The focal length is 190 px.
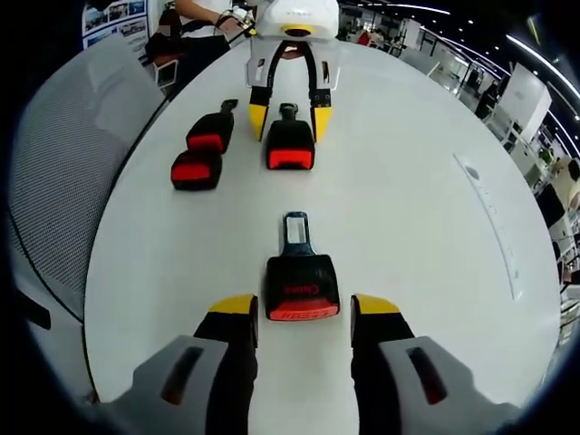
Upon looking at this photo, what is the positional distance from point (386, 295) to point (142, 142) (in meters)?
0.398

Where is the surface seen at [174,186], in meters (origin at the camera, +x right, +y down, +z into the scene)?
(-0.128, -0.032, 0.171)

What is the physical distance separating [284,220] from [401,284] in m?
0.121

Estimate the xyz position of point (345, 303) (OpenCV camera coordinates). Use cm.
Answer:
(3.9, 6.9, 13.8)

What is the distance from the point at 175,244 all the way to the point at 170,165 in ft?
0.380

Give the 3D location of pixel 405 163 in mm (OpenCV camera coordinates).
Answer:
(152, -74, 233)

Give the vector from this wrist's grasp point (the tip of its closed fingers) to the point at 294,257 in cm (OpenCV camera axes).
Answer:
(-0.5, -3.3, 0.8)

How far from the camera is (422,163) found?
239mm

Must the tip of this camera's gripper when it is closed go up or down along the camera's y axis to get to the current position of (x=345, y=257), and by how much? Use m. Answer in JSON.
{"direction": "up", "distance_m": 0.026}

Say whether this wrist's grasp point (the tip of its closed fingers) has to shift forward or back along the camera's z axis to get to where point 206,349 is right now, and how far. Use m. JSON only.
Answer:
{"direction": "back", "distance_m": 0.072}

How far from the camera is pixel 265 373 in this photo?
10.5 centimetres

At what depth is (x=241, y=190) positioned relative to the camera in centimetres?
18.7

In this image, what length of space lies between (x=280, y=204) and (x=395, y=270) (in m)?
0.125

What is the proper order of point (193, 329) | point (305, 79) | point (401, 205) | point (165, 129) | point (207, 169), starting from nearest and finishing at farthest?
point (193, 329), point (207, 169), point (401, 205), point (165, 129), point (305, 79)

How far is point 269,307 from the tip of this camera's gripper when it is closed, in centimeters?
2.5

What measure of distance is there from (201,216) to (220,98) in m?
0.272

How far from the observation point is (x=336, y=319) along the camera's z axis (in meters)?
0.131

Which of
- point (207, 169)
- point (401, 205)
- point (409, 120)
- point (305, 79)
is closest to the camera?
point (207, 169)

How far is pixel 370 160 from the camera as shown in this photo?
226 mm

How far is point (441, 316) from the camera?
0.129 m

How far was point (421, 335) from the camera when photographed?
12.1cm

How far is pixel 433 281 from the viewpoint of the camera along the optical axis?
0.149 meters

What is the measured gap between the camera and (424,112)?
0.356m

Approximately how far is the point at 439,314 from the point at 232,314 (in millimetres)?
183

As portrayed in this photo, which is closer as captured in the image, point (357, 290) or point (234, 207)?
point (357, 290)

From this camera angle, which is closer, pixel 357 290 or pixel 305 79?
pixel 357 290

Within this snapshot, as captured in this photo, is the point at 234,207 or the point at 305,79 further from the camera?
the point at 305,79
